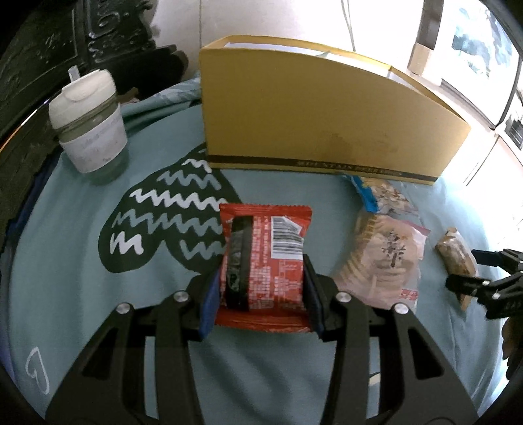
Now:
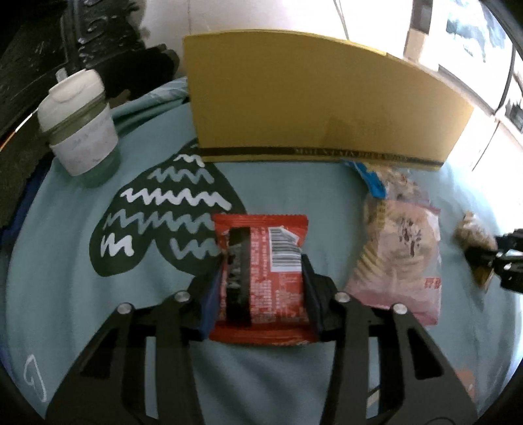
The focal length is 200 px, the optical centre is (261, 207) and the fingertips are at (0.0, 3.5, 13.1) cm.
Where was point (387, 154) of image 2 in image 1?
[383, 169]
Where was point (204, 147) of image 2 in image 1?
[212, 154]
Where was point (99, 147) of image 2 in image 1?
[110, 147]
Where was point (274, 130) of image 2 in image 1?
[279, 142]
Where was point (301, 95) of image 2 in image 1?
[307, 112]
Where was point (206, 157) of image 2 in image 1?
[213, 163]
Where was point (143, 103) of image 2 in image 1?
[152, 103]
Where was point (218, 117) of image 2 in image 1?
[229, 128]
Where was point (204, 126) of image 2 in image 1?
[213, 134]
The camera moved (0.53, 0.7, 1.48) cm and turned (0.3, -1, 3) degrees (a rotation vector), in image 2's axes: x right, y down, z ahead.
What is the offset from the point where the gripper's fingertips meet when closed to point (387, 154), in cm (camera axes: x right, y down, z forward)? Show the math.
In image 1: (383, 169)
Lens distortion: too large to triangulate
Depth ~ 18.4 cm
Right of the camera ~ 13.9 cm
Down from the camera ~ -5.8 cm
From the fingertips = (right, down, depth) - fingertips = (13.9, -5.8, 18.4) - (0.0, 3.5, 13.1) = (13.9, -9.3, 5.3) cm
Would the fingertips close on that exact spot? no
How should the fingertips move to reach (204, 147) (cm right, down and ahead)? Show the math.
In image 1: (212, 154)
Lens distortion: too large to triangulate
Depth ~ 17.3 cm
Right of the camera ~ -5.3 cm
Down from the camera ~ -5.5 cm
From the fingertips = (right, down, depth) - fingertips = (-5.3, -5.5, 17.3) - (0.0, 3.5, 13.1) = (-5.3, -9.0, 4.2) cm
Would the fingertips close on that exact spot? no
